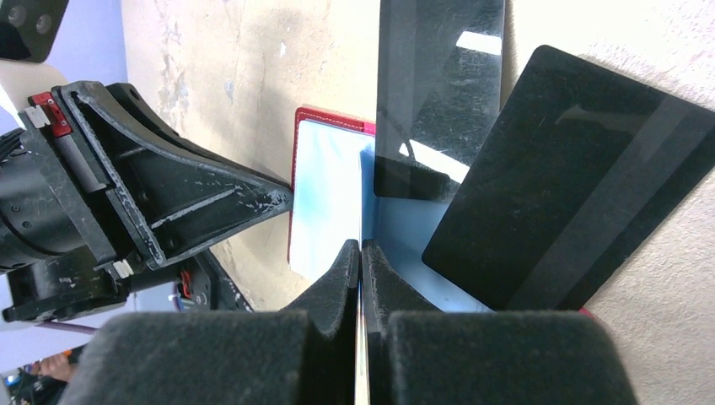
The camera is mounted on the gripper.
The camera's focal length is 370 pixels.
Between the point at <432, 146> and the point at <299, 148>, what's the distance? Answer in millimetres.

99

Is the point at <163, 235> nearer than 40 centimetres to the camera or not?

Yes

